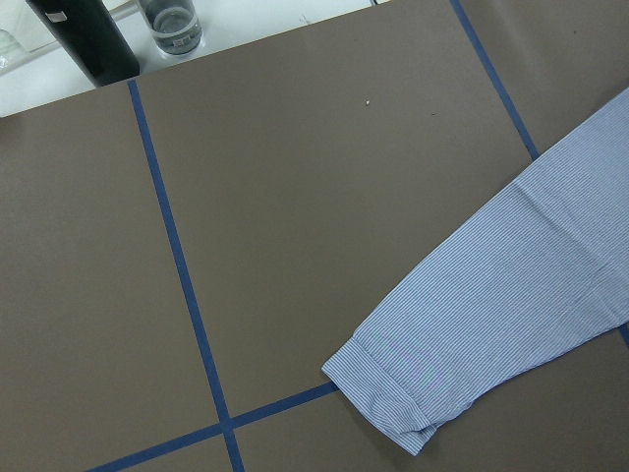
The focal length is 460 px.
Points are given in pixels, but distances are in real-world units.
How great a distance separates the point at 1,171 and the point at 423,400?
1.674 ft

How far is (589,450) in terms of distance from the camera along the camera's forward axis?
426mm

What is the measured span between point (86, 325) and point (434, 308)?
0.351 metres

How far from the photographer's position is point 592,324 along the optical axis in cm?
45.6

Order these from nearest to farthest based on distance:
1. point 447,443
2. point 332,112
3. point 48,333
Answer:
point 447,443, point 48,333, point 332,112

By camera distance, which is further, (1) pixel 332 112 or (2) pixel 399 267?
(1) pixel 332 112

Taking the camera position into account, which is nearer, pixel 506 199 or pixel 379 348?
pixel 379 348

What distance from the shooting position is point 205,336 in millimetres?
456

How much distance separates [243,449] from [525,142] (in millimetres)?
438

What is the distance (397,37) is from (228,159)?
25.1cm

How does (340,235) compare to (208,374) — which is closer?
(208,374)

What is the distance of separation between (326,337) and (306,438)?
9.5cm

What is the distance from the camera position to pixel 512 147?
50.9 cm

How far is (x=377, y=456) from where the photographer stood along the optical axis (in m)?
0.427

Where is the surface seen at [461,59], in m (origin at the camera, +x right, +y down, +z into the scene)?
(0.173, -0.211, 0.539)

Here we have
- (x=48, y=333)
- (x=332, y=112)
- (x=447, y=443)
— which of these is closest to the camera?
(x=447, y=443)

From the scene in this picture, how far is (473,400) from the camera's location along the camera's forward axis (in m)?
0.437

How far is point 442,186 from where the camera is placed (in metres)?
0.497

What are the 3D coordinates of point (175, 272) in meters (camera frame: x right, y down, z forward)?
(-0.145, 0.035, 0.474)

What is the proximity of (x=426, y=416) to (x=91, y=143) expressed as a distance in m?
0.457

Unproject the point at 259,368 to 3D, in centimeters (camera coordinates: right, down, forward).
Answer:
(-5.4, 12.7, 44.8)

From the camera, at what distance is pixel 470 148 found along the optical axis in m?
0.508

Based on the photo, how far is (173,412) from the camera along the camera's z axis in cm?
43.8
